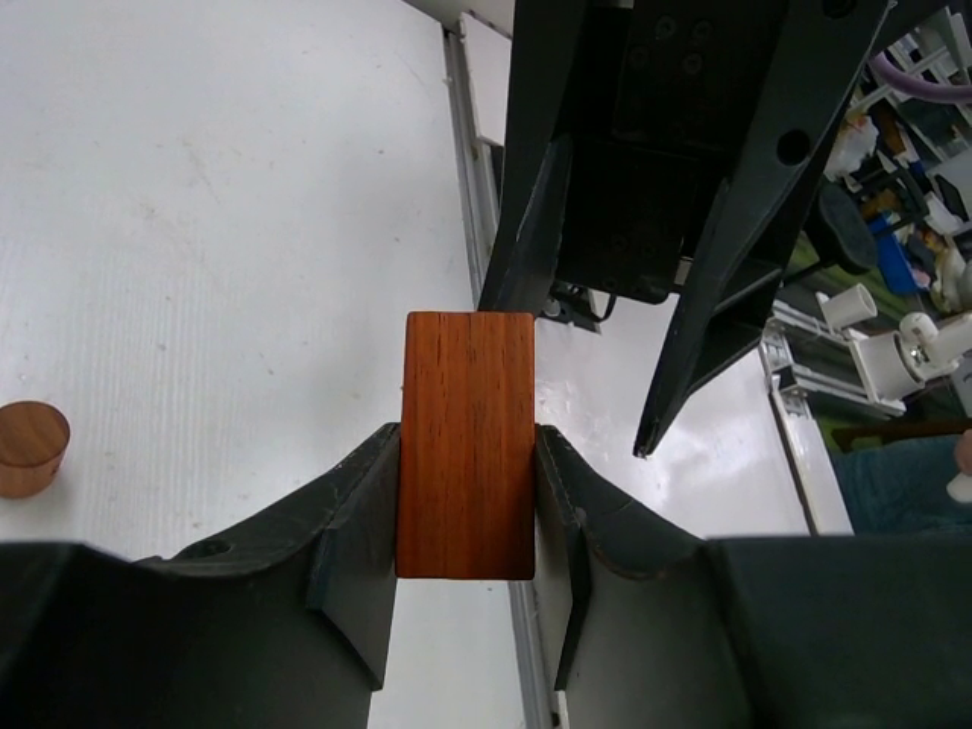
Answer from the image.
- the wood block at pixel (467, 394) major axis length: 6 cm.
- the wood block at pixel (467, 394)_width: 3 cm.
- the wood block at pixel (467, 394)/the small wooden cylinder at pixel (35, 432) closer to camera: The wood block.
